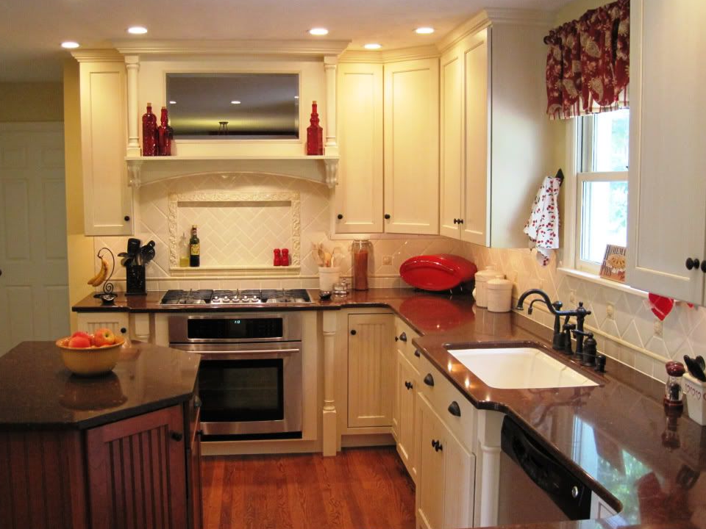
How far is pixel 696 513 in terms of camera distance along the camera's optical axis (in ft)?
5.46

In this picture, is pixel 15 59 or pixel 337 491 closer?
pixel 337 491

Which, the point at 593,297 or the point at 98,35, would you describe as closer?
the point at 593,297

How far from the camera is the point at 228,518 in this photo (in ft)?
12.2

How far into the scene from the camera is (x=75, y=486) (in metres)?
2.42

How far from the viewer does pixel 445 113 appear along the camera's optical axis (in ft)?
14.5

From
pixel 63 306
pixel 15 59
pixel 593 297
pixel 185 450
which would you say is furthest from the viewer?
pixel 63 306

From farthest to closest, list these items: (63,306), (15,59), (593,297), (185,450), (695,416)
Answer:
(63,306) > (15,59) > (593,297) > (185,450) > (695,416)

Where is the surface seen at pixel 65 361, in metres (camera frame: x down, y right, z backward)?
(0.36, -1.06, -2.83)

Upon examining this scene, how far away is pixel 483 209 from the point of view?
148 inches

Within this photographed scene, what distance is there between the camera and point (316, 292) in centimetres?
489

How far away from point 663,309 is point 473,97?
5.37 feet

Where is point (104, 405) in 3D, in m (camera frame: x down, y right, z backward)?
(0.46, -0.81, -2.51)

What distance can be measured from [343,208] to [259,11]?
1407mm

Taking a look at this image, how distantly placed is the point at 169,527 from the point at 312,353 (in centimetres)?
194

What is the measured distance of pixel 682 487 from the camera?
5.91 ft

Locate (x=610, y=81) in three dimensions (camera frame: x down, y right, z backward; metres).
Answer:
(-0.70, 0.99, -2.97)

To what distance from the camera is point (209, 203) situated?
16.2 ft

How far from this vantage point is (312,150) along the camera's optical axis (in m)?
4.54

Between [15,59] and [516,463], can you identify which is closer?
[516,463]

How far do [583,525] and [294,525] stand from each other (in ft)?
7.47

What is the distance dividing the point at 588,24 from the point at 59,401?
2.48 meters

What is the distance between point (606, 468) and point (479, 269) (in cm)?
294
